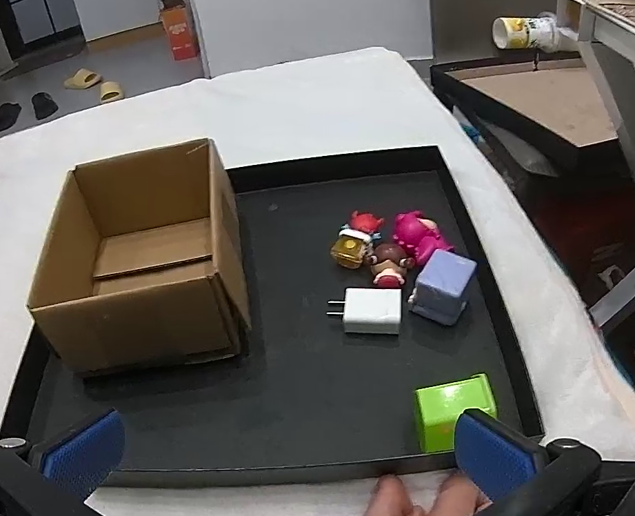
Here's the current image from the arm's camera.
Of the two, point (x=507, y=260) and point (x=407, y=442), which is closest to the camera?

Point (x=407, y=442)

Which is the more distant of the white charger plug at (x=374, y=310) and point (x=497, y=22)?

Point (x=497, y=22)

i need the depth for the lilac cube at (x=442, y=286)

About 39.5 cm

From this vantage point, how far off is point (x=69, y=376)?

About 40.9 cm

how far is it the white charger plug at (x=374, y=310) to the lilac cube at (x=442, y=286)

About 5.9 cm

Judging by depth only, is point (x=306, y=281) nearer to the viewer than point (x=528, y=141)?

Yes

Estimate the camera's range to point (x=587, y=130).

About 66.5 cm

